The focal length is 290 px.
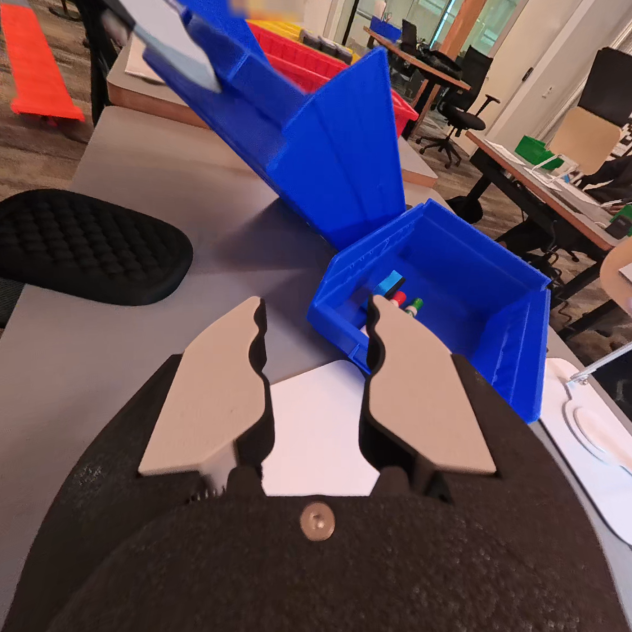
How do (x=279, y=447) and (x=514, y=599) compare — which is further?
(x=279, y=447)

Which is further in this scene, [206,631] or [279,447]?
[279,447]

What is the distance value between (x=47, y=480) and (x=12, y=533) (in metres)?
0.028

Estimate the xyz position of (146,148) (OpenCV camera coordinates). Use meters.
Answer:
(-0.269, -0.264, 0.461)

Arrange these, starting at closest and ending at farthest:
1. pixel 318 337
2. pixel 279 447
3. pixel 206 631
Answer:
pixel 206 631, pixel 279 447, pixel 318 337

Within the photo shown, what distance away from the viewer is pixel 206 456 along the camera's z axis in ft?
0.208

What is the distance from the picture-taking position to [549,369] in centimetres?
44.8

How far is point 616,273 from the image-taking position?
1.119 ft

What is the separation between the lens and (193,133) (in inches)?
21.46

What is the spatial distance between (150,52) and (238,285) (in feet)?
0.787

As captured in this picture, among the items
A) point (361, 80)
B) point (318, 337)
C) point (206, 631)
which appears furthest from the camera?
point (318, 337)

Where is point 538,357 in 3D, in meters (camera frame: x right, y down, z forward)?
(0.221, 0.041, 0.287)

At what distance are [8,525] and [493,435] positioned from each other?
262mm

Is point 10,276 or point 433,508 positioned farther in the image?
point 10,276

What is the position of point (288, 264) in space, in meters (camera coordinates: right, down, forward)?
(-0.038, -0.072, 0.402)

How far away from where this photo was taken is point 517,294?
44.0cm

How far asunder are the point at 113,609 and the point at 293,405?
23.7 cm

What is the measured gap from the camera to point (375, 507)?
51 mm

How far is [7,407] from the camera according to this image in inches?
8.03

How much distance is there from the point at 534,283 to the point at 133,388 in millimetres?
515

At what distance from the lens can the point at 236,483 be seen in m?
0.058

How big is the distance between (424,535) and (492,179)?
2.369m

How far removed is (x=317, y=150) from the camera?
0.235 meters
